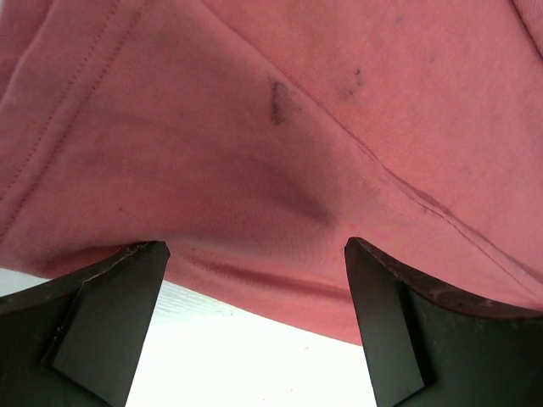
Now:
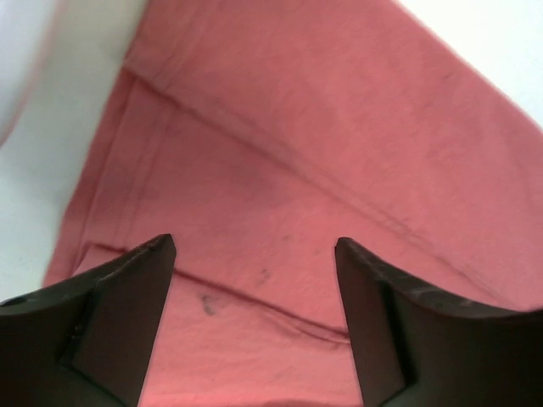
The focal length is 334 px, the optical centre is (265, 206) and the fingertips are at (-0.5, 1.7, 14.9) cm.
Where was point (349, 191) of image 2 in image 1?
out of view
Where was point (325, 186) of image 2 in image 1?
out of view
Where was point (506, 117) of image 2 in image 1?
out of view
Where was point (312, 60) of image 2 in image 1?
out of view
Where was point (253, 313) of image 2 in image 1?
[333, 134]
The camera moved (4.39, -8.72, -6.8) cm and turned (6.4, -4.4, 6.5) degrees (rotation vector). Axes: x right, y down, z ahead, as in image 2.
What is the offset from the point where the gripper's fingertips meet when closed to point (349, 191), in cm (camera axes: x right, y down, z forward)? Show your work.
Same point in image 1: out of view, so can't triangulate
Depth ≈ 19.6 cm
Right of the camera = (x - centre x) · depth / focal length = (349 - 265) · 19.6 / 334 = 4.9 cm
Down from the camera = (y - centre y) · depth / focal length = (191 - 206) · 19.6 / 334 = -0.9 cm
From the fingertips = (right, down, depth) - fingertips = (4.9, -0.9, 19.6) - (-0.5, 1.7, 14.9) = (5.4, -2.6, 4.7) cm
If I closed now, would that point be between the fingertips? no
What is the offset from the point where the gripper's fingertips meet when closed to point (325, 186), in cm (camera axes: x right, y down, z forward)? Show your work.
Same point in image 1: out of view, so can't triangulate
Depth ≈ 19.3 cm
Right of the camera = (x - centre x) · depth / focal length = (325 - 265) · 19.3 / 334 = 3.5 cm
Down from the camera = (y - centre y) · depth / focal length = (186 - 206) · 19.3 / 334 = -1.2 cm
From the fingertips = (right, down, depth) - fingertips = (3.5, -1.2, 19.3) - (-0.5, 1.7, 14.9) = (4.0, -2.9, 4.4) cm
If I closed now, would that point be between the fingertips? no
